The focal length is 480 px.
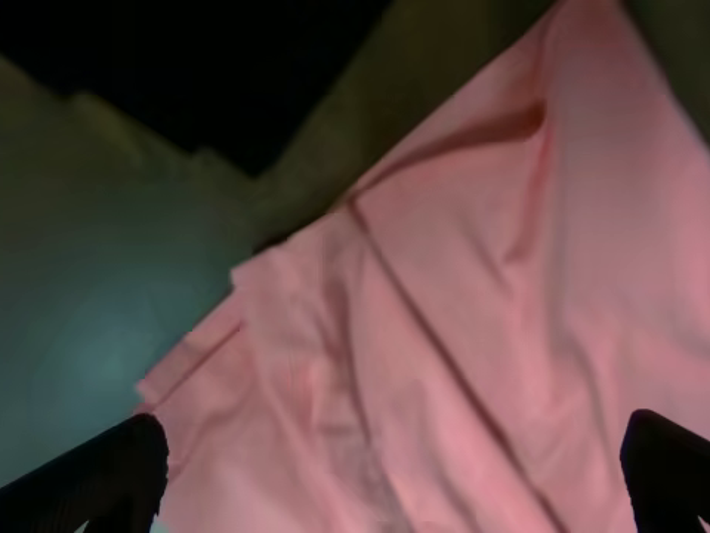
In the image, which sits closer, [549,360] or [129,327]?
[129,327]

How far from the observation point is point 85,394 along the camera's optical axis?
0.24m

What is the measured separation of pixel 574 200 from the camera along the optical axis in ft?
0.83

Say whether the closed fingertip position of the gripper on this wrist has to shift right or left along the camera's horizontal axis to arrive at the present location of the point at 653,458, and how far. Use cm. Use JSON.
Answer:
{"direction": "right", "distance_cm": 4.8}

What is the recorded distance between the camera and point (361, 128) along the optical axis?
0.24m

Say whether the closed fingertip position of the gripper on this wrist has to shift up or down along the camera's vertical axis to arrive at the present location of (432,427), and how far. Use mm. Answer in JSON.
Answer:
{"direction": "down", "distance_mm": 53}

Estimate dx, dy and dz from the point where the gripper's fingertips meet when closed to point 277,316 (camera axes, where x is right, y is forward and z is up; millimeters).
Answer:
(-40, 128, 11)

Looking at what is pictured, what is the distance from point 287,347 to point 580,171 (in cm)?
17.8

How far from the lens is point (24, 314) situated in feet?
0.78

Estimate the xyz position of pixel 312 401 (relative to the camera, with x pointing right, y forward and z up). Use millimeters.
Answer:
(-20, 240, -67)

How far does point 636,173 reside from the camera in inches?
9.98

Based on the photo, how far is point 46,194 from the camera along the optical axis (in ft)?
0.76

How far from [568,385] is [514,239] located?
9.1 cm

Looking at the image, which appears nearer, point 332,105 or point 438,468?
point 332,105

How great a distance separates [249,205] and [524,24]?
16.8 cm

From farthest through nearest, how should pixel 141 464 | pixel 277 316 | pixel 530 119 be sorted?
pixel 530 119 → pixel 277 316 → pixel 141 464

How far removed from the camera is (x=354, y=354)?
0.25 m

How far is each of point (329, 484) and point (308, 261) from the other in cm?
12.1

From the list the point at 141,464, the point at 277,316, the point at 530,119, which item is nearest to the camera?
the point at 141,464

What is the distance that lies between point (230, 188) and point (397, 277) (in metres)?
0.09

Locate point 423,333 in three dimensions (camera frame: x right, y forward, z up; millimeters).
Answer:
(37, 253, -36)

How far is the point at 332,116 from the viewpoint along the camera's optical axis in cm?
23.8

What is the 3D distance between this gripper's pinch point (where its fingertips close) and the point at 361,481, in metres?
0.18

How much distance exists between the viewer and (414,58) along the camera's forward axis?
0.781ft

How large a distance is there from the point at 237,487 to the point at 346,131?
18.9 cm

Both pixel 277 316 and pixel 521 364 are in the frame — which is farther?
pixel 521 364

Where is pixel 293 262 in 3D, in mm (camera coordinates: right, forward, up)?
(-27, 219, 2)
